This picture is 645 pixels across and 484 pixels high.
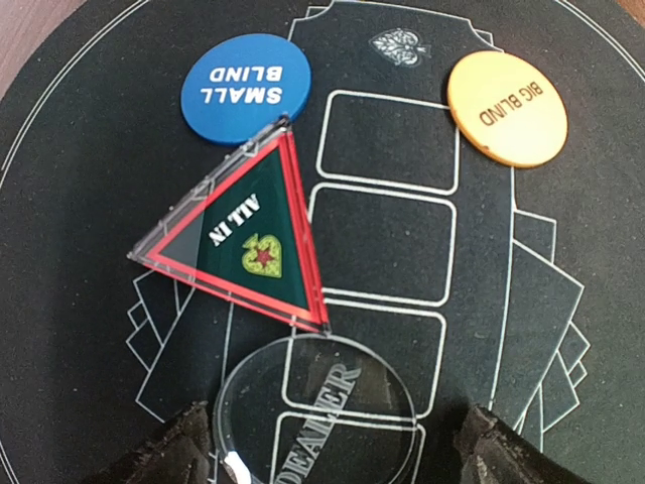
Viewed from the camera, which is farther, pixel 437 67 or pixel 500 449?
pixel 437 67

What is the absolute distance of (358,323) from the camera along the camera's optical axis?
0.099 metres

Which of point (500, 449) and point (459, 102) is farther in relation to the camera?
point (459, 102)

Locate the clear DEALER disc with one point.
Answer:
[317, 397]

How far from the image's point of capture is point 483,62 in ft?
0.347

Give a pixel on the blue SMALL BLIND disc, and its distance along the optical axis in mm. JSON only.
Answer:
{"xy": [237, 86], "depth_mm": 108}

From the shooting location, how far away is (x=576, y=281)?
0.320 ft

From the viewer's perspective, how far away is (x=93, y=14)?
0.412ft

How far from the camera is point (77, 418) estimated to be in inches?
3.86

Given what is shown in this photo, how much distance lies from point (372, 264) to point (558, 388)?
8.0cm

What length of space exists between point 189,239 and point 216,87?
0.057 meters

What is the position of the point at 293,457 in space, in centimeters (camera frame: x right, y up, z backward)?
(-1.2, -6.5, -9.4)

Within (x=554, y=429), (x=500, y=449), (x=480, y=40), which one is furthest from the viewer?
(x=480, y=40)

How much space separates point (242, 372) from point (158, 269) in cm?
4.3

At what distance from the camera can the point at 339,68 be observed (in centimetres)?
11.1

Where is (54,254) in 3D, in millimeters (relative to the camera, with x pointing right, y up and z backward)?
(-113, -1, -107)

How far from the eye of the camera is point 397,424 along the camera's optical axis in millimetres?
95

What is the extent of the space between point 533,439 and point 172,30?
0.218 metres

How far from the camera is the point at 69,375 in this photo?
100mm
